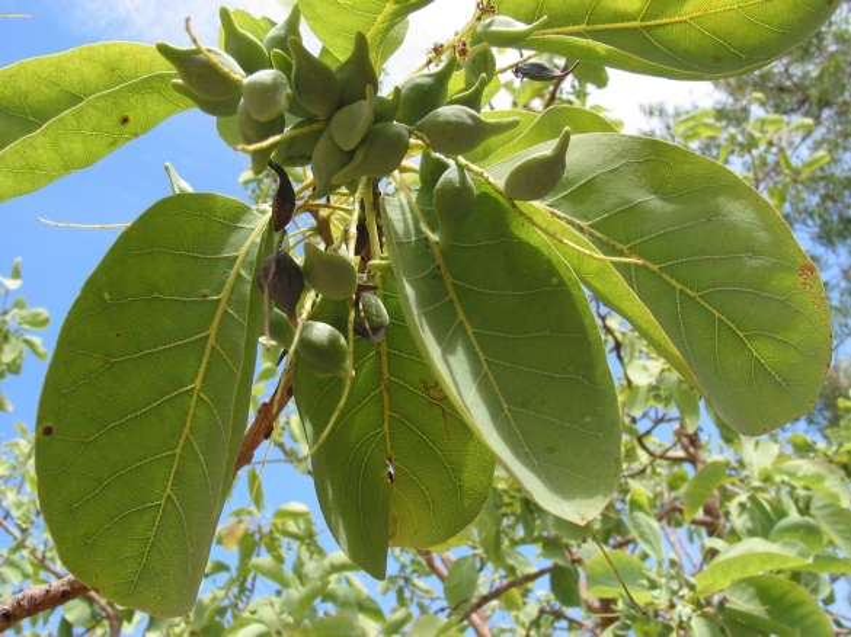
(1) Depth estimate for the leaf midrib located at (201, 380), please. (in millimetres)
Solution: approximately 301 millimetres
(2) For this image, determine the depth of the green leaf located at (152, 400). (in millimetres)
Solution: approximately 298 millimetres
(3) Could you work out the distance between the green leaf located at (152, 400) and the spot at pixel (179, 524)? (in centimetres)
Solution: approximately 4.0 centimetres
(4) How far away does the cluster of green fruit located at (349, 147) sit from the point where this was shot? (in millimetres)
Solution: approximately 260 millimetres
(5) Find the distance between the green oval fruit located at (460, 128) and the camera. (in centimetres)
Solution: approximately 27.1 centimetres
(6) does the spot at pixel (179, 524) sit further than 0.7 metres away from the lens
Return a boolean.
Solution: false
